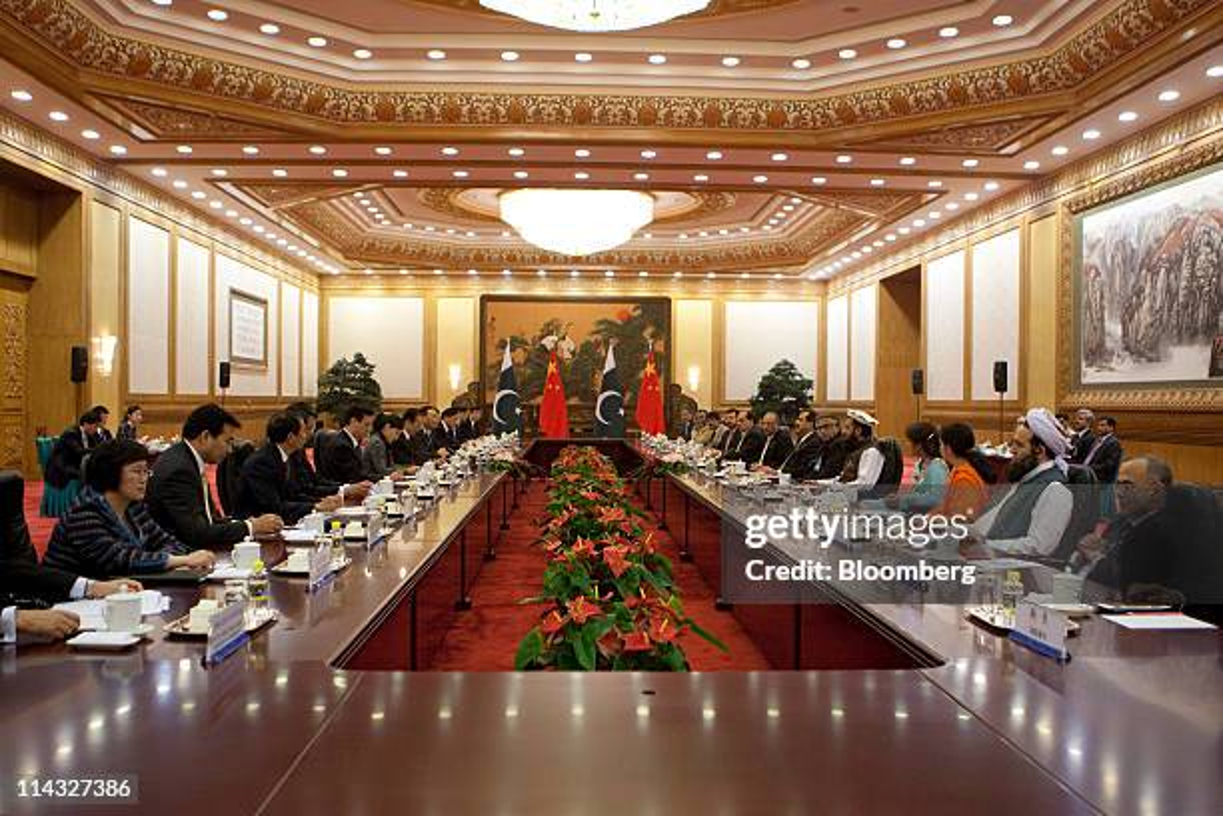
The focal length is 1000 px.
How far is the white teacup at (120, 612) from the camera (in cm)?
213.9
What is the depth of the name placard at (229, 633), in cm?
204.3
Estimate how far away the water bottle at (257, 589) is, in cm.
245.1
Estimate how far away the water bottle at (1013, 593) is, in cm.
241.2
